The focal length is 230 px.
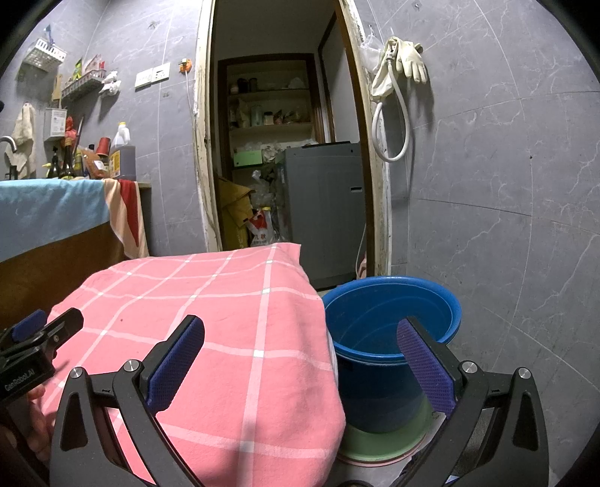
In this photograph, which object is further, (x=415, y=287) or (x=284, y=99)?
(x=284, y=99)

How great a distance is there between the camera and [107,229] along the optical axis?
18.73 inches

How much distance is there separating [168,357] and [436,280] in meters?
0.92

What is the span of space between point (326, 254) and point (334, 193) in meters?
0.35

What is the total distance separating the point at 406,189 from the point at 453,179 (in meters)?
0.29

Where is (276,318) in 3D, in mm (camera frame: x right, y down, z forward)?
(-24, 78, 252)

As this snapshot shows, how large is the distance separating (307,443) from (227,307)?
0.18 meters

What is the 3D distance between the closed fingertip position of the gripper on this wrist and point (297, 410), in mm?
97

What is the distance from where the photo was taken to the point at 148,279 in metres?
0.39

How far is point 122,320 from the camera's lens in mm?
230

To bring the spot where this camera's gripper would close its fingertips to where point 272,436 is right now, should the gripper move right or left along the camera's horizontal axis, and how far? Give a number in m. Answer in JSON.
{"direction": "left", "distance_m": 0.020}

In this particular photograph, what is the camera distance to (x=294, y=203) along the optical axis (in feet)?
4.00

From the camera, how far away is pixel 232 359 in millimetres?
195

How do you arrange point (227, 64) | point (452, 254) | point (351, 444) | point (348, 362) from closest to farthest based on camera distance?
point (348, 362) < point (351, 444) < point (452, 254) < point (227, 64)

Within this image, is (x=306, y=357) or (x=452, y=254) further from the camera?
(x=452, y=254)

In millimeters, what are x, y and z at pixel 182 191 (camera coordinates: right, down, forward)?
(-442, -224, 789)

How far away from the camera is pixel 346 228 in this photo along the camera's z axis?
1309 millimetres

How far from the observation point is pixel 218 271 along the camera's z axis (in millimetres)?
423

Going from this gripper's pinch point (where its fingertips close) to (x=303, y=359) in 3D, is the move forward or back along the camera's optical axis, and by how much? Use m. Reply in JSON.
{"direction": "forward", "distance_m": 0.077}

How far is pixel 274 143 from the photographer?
1986 millimetres

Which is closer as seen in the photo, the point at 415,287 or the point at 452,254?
the point at 415,287

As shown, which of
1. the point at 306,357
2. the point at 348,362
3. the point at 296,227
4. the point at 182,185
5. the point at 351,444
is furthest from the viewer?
the point at 296,227

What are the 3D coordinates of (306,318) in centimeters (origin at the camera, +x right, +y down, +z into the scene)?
(1.0, 8.2, 26.4)

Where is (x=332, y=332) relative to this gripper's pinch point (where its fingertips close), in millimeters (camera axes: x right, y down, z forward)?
(71, 135, 324)

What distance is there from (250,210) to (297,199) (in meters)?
0.66

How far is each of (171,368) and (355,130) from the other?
5.275 ft

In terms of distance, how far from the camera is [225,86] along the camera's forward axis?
5.647 feet
